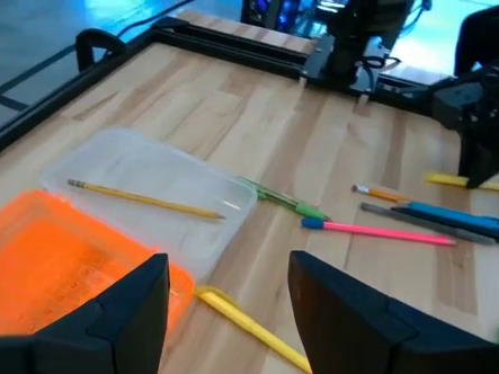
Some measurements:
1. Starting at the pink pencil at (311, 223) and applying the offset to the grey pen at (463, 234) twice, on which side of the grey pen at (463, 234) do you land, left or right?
Right
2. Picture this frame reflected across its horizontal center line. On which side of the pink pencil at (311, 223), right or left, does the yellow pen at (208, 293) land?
Left
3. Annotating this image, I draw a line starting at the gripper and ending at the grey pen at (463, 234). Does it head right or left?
Right
